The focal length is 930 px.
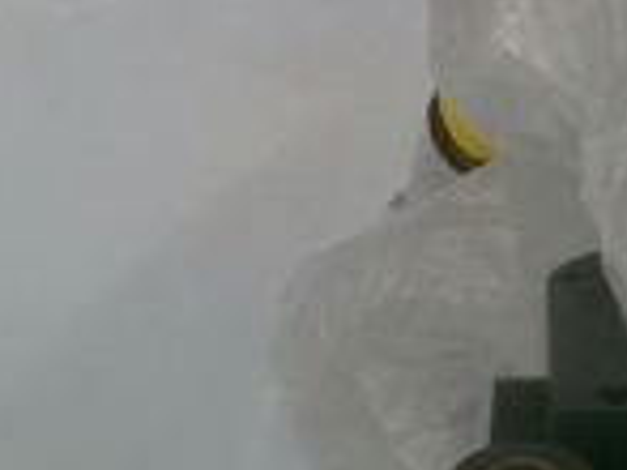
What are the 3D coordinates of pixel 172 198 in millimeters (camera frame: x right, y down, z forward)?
(-43, -11, 316)

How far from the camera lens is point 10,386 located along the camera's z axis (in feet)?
0.886

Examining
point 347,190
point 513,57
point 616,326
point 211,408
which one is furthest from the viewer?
point 347,190

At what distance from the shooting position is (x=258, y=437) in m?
0.253

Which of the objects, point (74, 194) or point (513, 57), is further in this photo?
point (74, 194)

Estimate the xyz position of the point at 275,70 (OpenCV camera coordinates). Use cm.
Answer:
(-1.2, -6.1, 35.9)

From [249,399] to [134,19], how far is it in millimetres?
182

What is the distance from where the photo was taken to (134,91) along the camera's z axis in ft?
1.160

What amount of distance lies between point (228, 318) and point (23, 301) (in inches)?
2.26

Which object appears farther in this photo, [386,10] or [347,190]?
[386,10]

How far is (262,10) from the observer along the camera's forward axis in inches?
15.12

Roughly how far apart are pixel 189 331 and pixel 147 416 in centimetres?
2.9

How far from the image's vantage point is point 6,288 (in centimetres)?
29.4

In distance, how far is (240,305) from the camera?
0.284 m

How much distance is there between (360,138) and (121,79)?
3.54 inches

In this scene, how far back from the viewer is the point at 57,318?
0.936ft

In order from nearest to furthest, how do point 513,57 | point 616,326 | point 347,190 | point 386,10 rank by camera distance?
point 616,326 < point 513,57 < point 347,190 < point 386,10

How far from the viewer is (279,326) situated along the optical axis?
0.911 ft

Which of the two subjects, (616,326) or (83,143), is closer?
(616,326)

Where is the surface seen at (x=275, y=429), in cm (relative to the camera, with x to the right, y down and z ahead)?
(-0.9, 5.2, 25.4)

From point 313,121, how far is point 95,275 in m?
0.092

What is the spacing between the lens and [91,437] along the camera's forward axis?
257 mm
